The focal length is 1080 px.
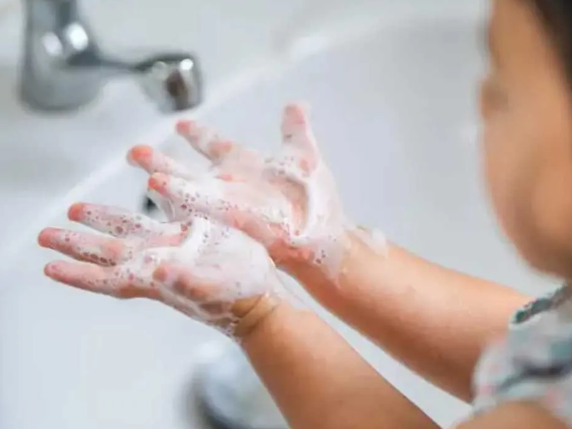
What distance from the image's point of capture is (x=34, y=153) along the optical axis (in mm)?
696

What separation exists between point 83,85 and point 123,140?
0.05m

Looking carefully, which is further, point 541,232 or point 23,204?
point 23,204

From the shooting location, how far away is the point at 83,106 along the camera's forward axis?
727 millimetres

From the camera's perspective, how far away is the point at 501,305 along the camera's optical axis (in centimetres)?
61

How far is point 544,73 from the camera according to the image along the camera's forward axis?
1.16 ft

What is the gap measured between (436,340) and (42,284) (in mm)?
252

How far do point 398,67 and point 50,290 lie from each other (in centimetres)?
34

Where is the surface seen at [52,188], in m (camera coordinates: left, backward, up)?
(0.15, -0.68, 0.02)

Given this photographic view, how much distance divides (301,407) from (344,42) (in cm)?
36

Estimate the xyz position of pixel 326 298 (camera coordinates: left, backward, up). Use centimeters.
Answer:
(-2, -62, -5)

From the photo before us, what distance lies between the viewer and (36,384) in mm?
665

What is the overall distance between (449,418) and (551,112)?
0.48m

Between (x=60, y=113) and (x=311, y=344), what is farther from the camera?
(x=60, y=113)

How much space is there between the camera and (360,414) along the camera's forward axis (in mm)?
541

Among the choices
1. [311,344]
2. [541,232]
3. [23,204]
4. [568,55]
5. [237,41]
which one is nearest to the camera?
[568,55]

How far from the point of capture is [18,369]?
658 millimetres

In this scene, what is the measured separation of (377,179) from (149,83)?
251 millimetres

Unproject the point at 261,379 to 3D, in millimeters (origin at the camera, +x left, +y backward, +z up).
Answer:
(13, -577, -88)

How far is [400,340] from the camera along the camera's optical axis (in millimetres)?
609

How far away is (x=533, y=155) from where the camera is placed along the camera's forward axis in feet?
1.24

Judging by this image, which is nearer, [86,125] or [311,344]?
[311,344]

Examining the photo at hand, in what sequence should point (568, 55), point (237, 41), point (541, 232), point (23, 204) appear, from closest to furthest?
point (568, 55), point (541, 232), point (23, 204), point (237, 41)
